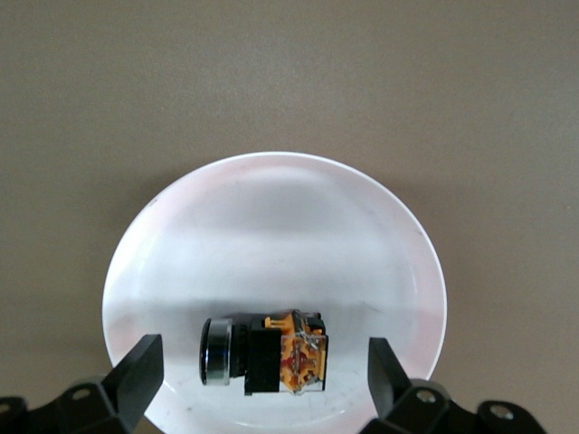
Operator: Alignment to the pink plate at (271, 231), two components please: lateral and vertical. I need it in m. Roughly is fine. Answer in a sentence.
Robot: Centering the claw on the pink plate at (271, 231) means moving it 0.00 meters to the right and 0.05 meters up.
Operator: What's the approach-axis offset to the orange switch at (268, 352) from the fingertips? I need it in m. Roughly is fine. Answer in a sentence.
Robot: Moving straight along its axis, the tool tip reaches the level of the orange switch at (268, 352) after 0.02 meters.
Operator: Need depth of the pink plate at (271, 231) from the camera. I need it in m. Roughly is fine. Answer in a sentence.
Robot: In this image, the depth of the pink plate at (271, 231) is roughly 0.20 meters.
Operator: The orange switch at (268, 352) - up or down from the gripper axis in the wrist image? Answer in a sentence.
Robot: For pointing at the orange switch at (268, 352), the required shift in the wrist image is down.
